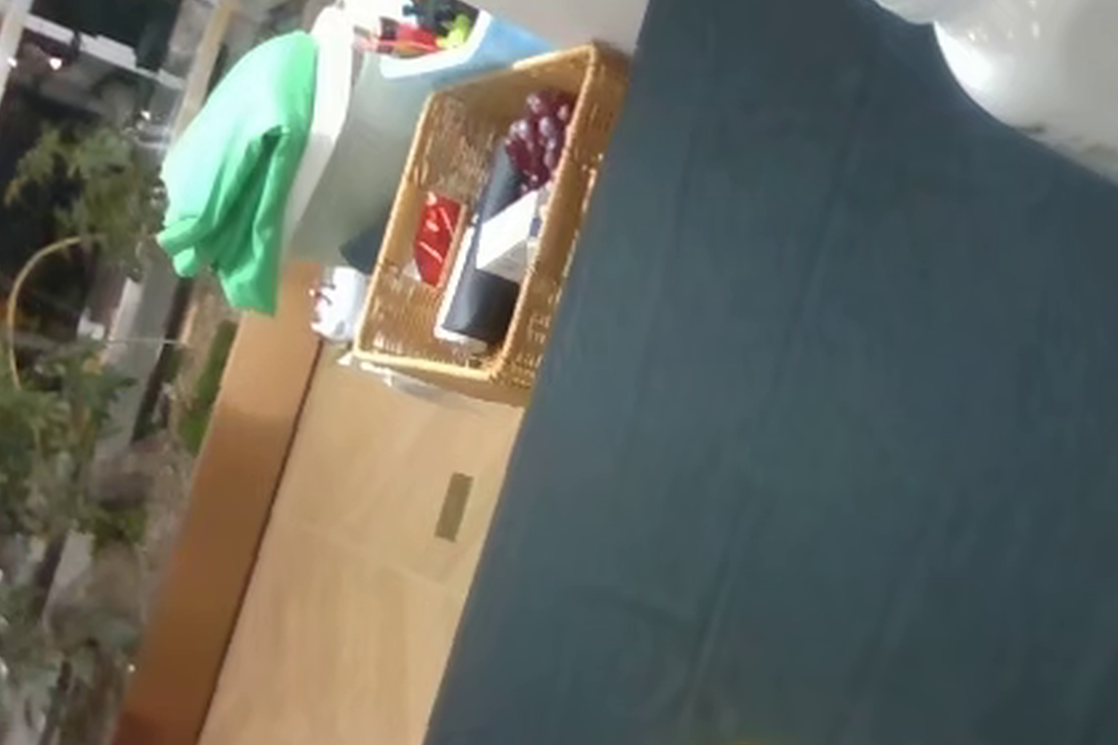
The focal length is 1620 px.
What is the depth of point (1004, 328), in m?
0.503
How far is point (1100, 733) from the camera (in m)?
0.423
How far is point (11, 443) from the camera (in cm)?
332.4
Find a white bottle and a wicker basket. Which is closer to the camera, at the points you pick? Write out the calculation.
White bottle: pixel (1108, 19), depth ~ 32.3 cm
Wicker basket: pixel (469, 115), depth ~ 140.2 cm
Depths: 32.3 < 140.2
Closer to the camera: white bottle
